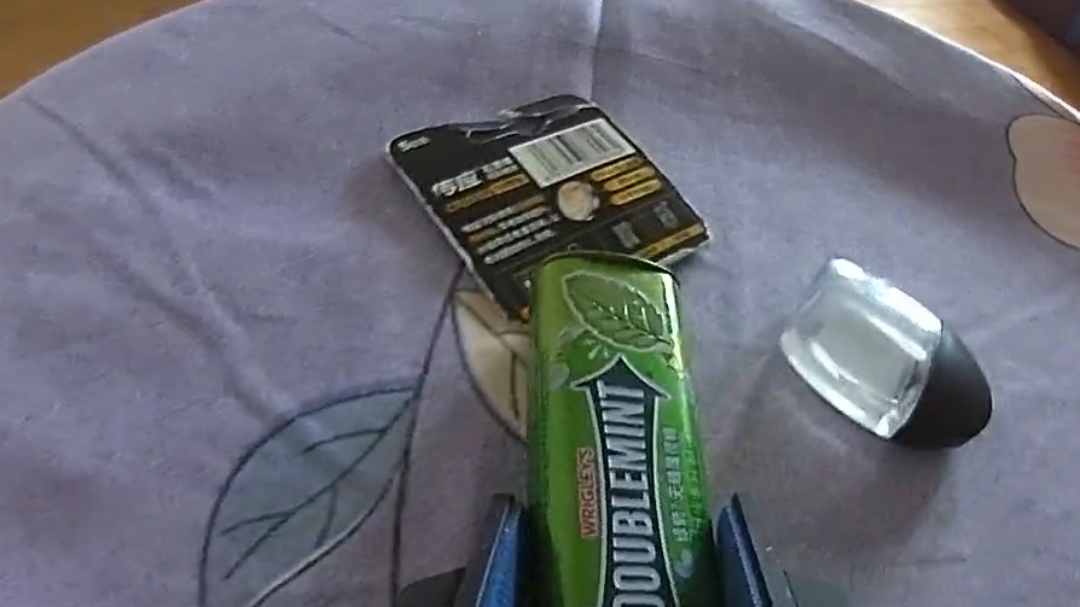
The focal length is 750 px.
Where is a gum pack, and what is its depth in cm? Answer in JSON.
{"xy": [622, 496], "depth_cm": 11.6}
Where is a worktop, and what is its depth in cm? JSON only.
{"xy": [4, 387], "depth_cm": 11.1}
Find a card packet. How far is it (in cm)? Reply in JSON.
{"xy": [547, 188], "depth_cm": 17.6}
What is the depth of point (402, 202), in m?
0.167
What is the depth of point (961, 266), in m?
0.206
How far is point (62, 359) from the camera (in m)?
0.119
